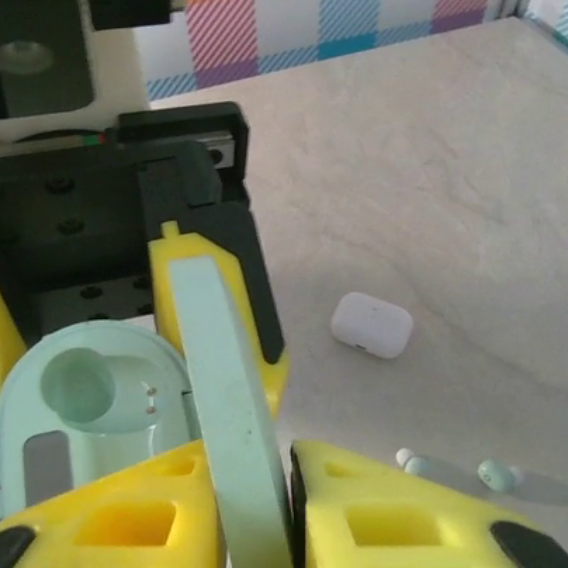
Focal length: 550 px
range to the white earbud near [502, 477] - 35.7 cm
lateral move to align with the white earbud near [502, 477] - right: 16.0 cm
